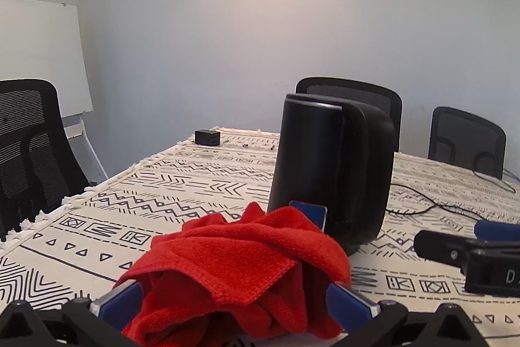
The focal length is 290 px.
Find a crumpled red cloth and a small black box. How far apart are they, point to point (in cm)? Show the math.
Crumpled red cloth: at (243, 277), depth ≈ 17.4 cm
Small black box: at (207, 137), depth ≈ 78.1 cm
Gap across the image ≈ 26.6 cm
Depth gap = 78.1 - 17.4 = 60.7 cm
Distance = √(gap across the image² + depth gap²) = √(26.6² + 60.7²) = 66.3 cm
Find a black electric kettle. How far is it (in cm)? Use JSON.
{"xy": [331, 173], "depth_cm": 26.2}
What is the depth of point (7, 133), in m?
0.60
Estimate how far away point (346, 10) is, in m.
1.40
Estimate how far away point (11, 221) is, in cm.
61.7
